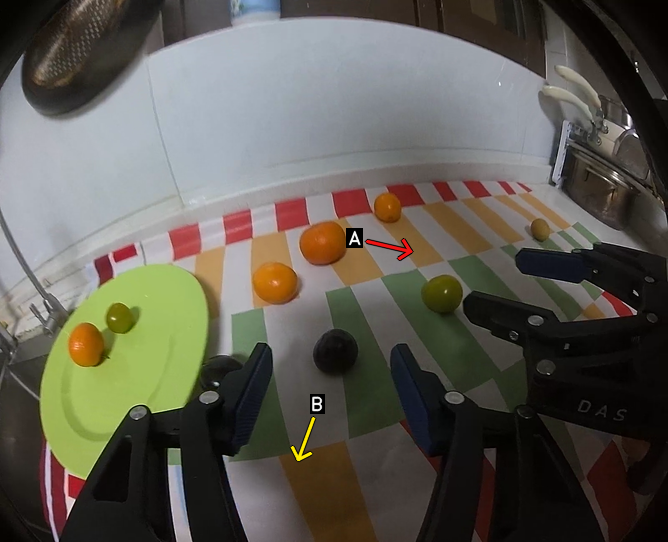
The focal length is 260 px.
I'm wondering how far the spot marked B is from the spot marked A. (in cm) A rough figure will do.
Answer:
It's about 20 centimetres.
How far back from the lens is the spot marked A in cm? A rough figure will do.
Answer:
Roughly 24 centimetres.
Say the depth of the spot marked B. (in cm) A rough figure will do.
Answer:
11 centimetres or so.
